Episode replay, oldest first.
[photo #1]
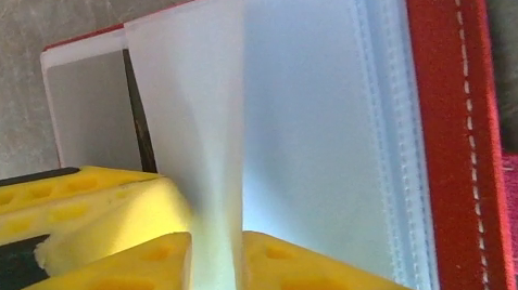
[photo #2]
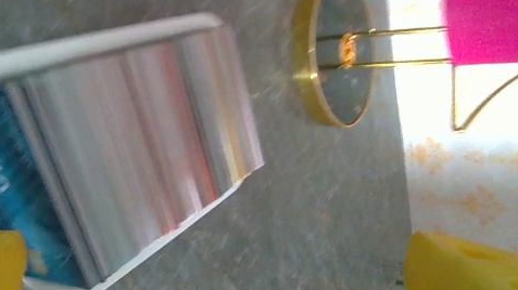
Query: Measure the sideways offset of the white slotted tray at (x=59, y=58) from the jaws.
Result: Looks like 6.3 centimeters to the left.
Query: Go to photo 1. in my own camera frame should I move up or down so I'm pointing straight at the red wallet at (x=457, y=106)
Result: The answer is up.
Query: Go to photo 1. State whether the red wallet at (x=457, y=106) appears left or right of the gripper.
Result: I'm going with right.
